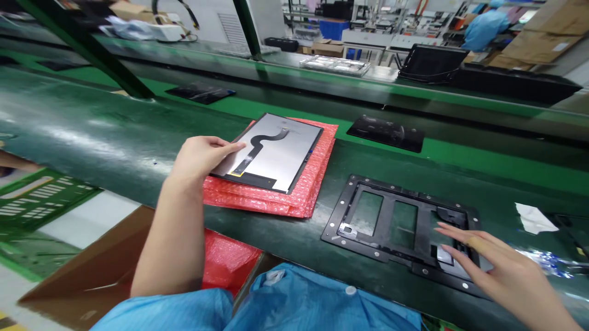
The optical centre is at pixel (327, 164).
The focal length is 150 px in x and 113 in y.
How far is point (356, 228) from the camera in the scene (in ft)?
0.992

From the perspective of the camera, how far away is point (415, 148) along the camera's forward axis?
0.466 meters

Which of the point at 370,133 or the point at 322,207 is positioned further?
the point at 370,133

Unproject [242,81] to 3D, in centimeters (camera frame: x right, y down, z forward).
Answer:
(-40.3, -52.5, 72.8)

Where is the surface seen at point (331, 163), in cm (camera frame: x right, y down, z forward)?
(1.2, -0.1, 40.3)

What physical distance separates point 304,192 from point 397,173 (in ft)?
0.852

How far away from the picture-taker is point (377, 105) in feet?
2.082

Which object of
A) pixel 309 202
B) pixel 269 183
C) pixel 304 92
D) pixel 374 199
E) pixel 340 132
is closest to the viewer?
pixel 269 183

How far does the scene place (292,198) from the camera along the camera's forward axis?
0.259m

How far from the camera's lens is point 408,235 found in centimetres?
29.7

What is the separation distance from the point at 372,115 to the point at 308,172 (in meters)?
0.435

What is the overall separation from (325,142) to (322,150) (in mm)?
32

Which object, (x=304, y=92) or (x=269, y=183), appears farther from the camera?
(x=304, y=92)

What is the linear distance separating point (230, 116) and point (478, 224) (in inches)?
30.24

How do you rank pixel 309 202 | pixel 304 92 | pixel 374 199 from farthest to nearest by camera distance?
pixel 304 92
pixel 374 199
pixel 309 202

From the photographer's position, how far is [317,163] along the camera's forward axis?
0.311 meters

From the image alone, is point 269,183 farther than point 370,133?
No

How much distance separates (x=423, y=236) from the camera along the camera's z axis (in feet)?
0.973

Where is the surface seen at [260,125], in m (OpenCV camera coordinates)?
(-0.145, -0.111, 0.333)

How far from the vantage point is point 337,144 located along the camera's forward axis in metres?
0.445

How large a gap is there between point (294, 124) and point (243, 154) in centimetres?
14.6

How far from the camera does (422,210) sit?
1.087ft

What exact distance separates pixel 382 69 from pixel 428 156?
2.399 m
